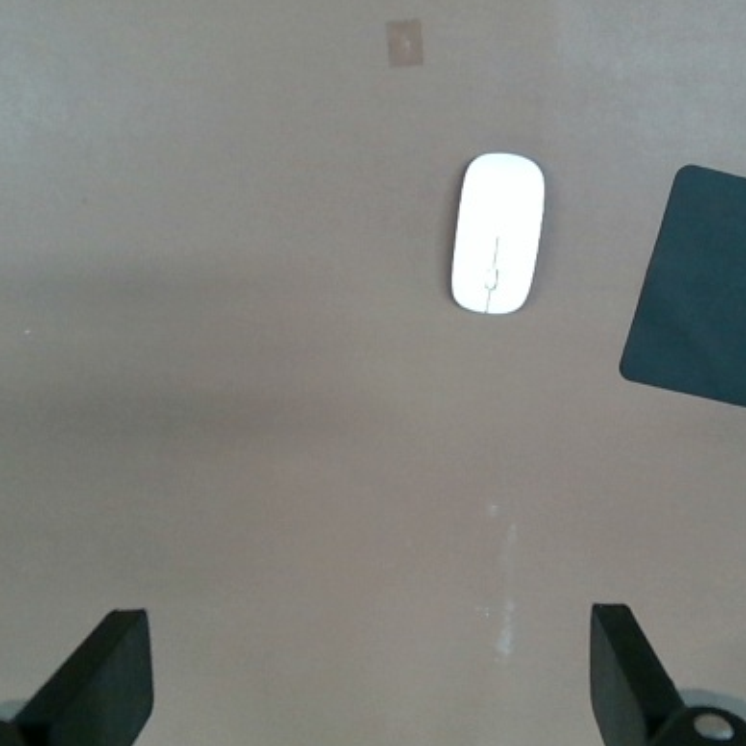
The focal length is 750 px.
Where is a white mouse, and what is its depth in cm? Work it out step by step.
Position in the image: (502, 185)
Opposite edges: (487, 311), (508, 155)
Size in the image = √((508 − 487)² + (311 − 155)²) = 157 px
True size ≈ 11.1 cm
Distance = focal length × true size ÷ size in the image = 750 × 11.1 ÷ 157 = 53.0 cm
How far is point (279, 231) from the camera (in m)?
0.54
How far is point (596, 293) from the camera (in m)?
0.55
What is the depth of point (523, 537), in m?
0.59
